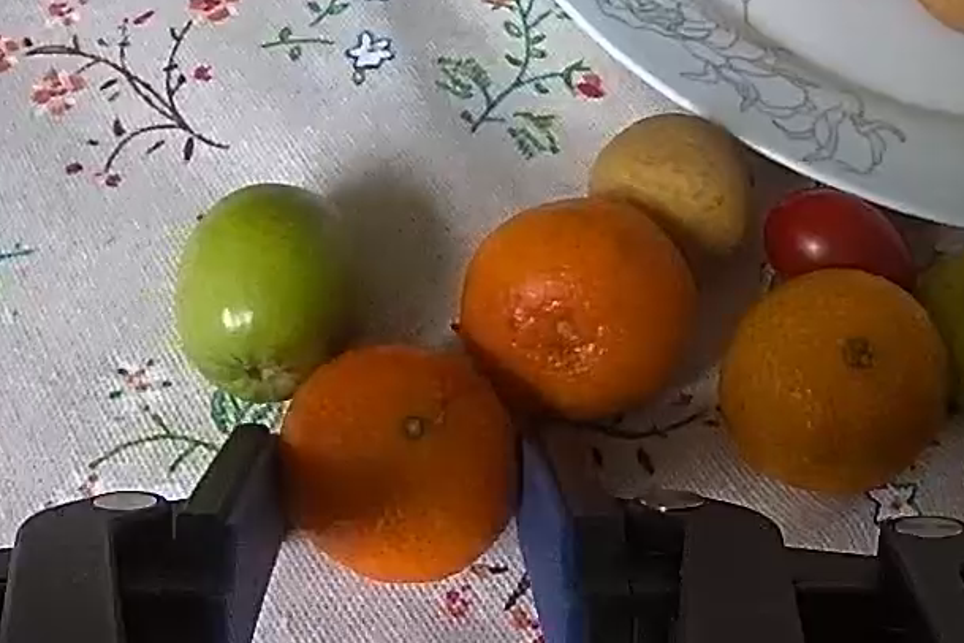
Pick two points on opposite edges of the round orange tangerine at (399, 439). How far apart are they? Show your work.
True span ~ 3.1 cm
Endpoints: (399, 346), (399, 585)
Span in the image = 585 - 346 = 239 px
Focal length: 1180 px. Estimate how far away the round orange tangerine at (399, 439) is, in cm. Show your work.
Distance from the camera = focal length * true span / span in the image = 1180 * 3.1 / 239 = 15.3 cm
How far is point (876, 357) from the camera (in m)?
0.16
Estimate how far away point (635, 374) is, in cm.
16.4
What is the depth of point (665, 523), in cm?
10.4
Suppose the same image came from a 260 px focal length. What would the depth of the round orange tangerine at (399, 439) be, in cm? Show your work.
Distance from the camera = focal length * true span / span in the image = 260 * 3.1 / 239 = 3.4 cm
